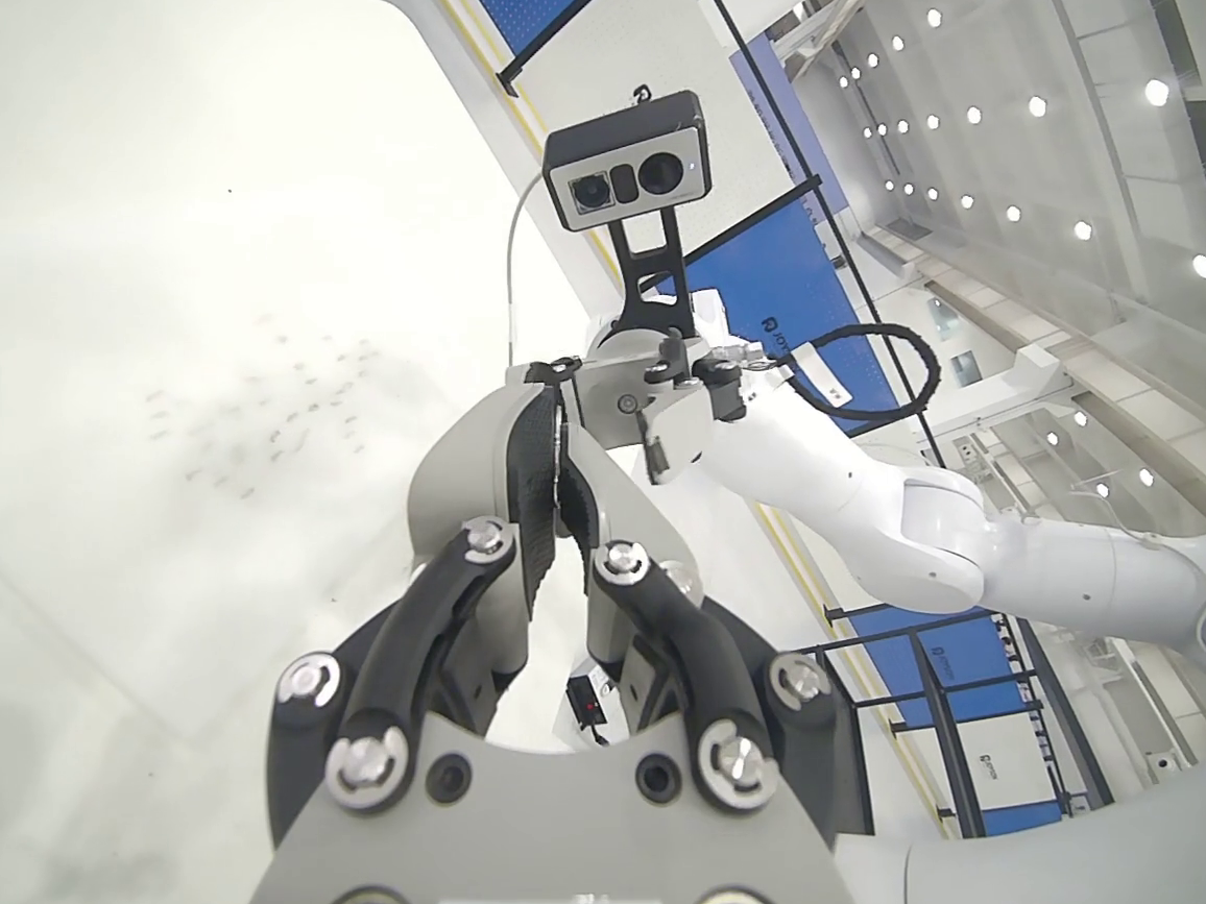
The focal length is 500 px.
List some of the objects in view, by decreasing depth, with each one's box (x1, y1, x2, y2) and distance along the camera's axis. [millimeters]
1. white barrier panel: [903, 714, 1055, 811], 3333 mm
2. blue barrier panel: [849, 606, 1023, 727], 3041 mm
3. blue barrier panel: [688, 201, 897, 411], 2808 mm

